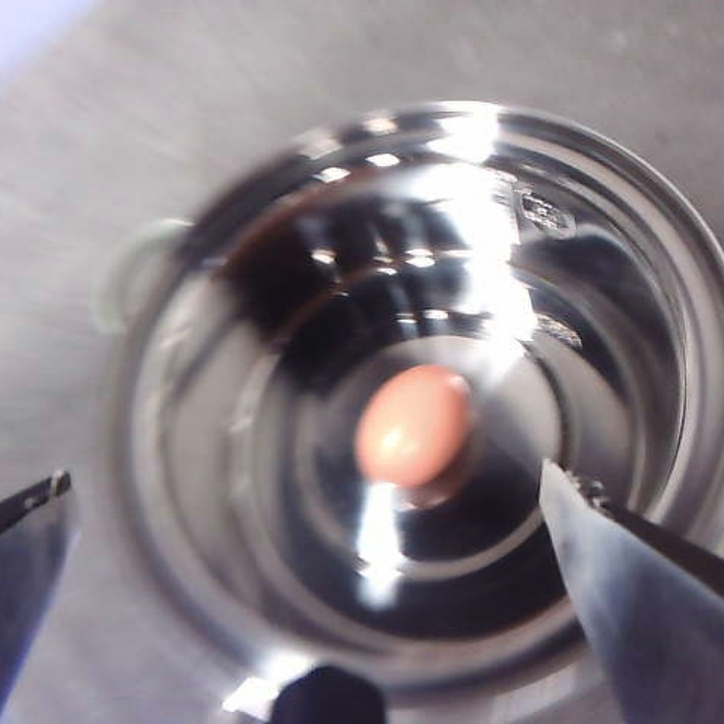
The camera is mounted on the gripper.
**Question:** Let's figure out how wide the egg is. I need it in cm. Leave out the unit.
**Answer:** 4.2

